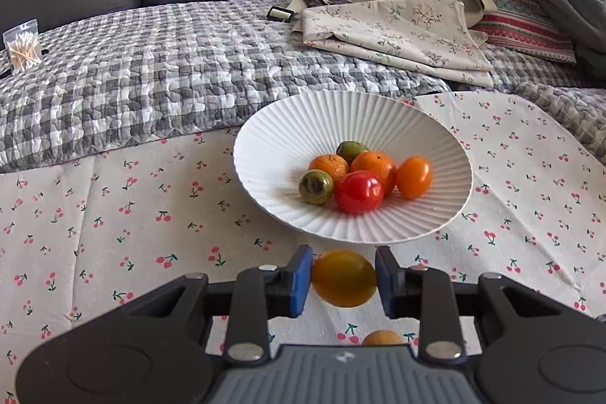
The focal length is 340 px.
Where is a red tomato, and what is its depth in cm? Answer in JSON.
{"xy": [359, 191], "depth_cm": 25.3}
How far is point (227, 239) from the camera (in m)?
0.251
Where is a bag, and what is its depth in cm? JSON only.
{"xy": [394, 28], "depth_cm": 55.6}
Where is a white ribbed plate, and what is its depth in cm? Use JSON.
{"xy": [275, 141], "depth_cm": 31.5}
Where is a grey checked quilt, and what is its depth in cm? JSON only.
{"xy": [146, 74], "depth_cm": 33.7}
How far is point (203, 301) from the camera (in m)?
0.084
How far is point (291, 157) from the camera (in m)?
0.312
